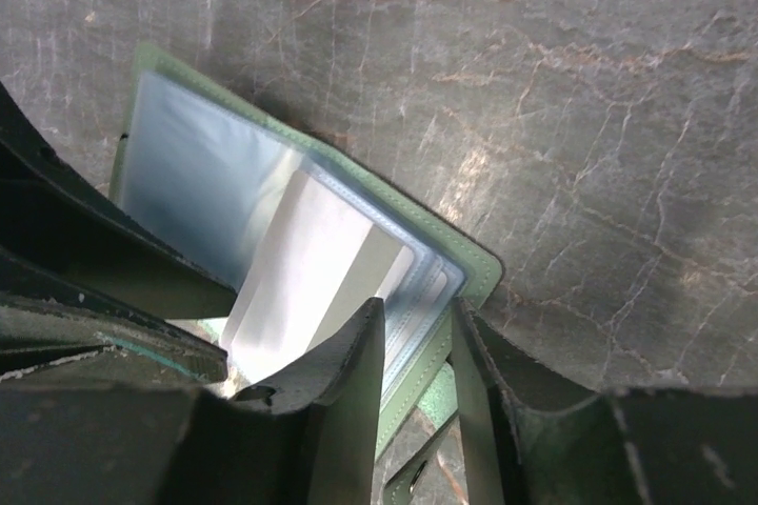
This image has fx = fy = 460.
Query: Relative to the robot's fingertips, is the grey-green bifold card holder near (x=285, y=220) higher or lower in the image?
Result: Higher
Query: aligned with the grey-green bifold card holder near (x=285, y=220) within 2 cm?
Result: Nope
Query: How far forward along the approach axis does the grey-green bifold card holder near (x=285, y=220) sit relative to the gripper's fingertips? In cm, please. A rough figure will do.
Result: 4 cm
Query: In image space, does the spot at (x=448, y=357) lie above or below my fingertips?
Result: Below
